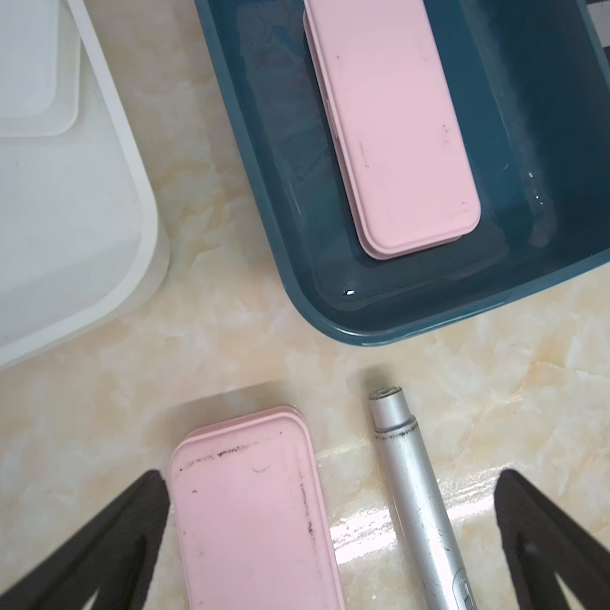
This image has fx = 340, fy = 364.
To centre the dark blue bin at (558, 172) by extending the frame, which side should I extend, right or left?
right
Splitting the image down the middle and listing items per half, on which half's list, right or left, does the dark blue bin at (558, 172) appear?
right
